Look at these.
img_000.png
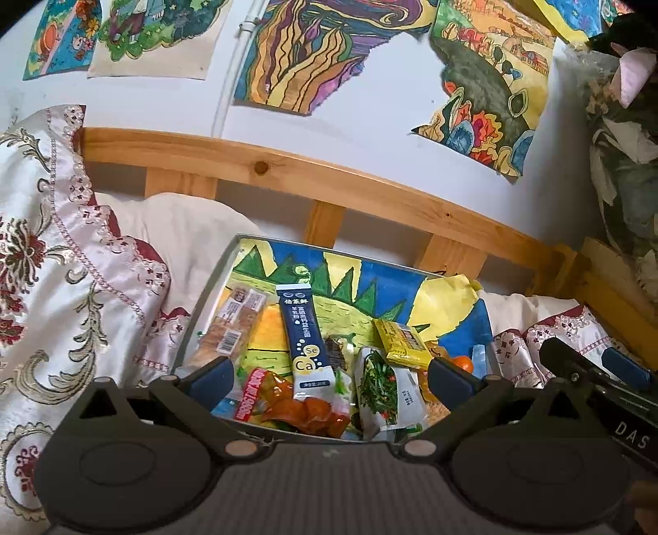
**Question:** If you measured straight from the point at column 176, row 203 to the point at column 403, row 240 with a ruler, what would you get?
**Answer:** It's about 343 mm.

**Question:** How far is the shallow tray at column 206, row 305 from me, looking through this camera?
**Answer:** Around 323 mm.

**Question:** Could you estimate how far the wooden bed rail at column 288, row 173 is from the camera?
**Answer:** The camera is 398 mm from the wooden bed rail at column 288, row 173.

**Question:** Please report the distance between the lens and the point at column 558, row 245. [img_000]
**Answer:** Roughly 509 mm.

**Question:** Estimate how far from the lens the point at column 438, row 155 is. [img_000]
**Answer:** Close to 461 mm.

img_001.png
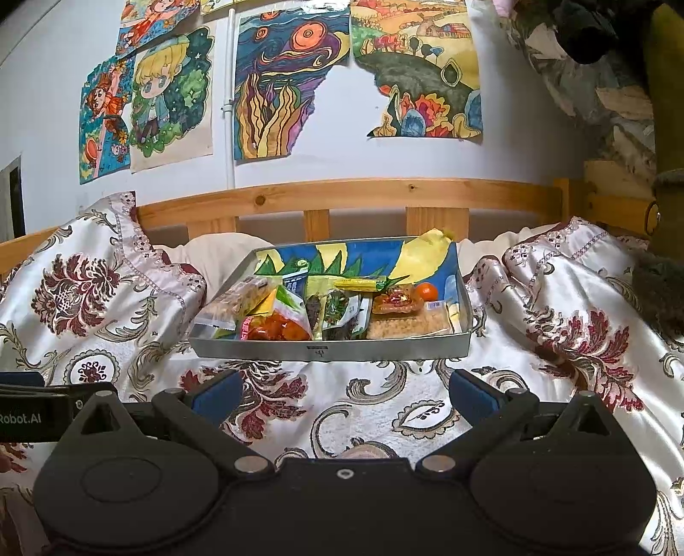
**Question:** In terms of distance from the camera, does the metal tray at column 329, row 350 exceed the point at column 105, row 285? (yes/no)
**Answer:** no

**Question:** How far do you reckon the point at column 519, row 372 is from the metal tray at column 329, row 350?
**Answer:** Best guess: 198 mm.

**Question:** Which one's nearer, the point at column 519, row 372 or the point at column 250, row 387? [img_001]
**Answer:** That would be the point at column 519, row 372.

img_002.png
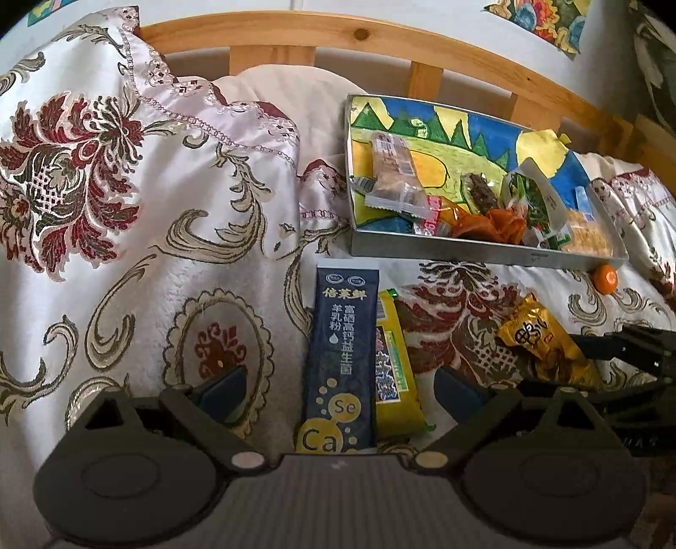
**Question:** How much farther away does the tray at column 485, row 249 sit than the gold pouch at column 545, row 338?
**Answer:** Close to 58 mm.

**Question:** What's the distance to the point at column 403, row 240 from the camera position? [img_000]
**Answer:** Looks like 470 mm.

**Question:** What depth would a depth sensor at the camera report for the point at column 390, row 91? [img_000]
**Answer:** About 408 mm from the camera.

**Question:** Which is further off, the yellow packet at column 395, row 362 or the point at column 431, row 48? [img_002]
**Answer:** The point at column 431, row 48, I'd say.

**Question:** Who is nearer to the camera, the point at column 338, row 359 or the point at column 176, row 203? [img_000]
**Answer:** The closer one is the point at column 338, row 359.

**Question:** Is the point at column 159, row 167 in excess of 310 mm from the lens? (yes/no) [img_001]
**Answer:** yes

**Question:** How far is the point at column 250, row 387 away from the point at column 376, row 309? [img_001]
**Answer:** It's about 171 mm.

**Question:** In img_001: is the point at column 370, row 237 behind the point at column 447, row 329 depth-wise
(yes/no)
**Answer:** yes

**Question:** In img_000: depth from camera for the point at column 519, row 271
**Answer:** Around 516 mm.

